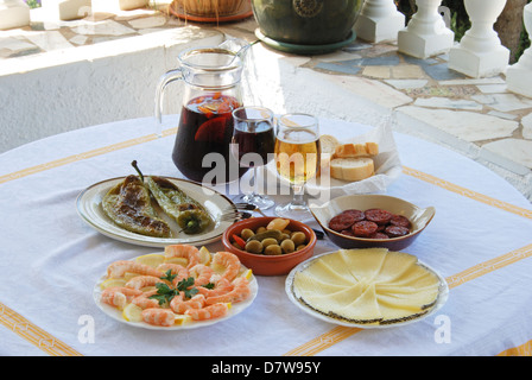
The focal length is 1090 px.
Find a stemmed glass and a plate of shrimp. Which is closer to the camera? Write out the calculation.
Stemmed glass: at (297, 159), depth ≈ 154.4 cm
Plate of shrimp: at (176, 289), depth ≈ 137.8 cm
Comparison: 137.8 < 154.4
Closer: plate of shrimp
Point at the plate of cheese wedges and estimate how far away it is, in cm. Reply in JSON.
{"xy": [367, 287], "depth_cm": 137.8}
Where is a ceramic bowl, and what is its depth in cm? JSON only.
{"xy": [371, 203], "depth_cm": 157.6}
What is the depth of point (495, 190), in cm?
169.3
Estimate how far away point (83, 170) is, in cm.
176.8
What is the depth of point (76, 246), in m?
1.52
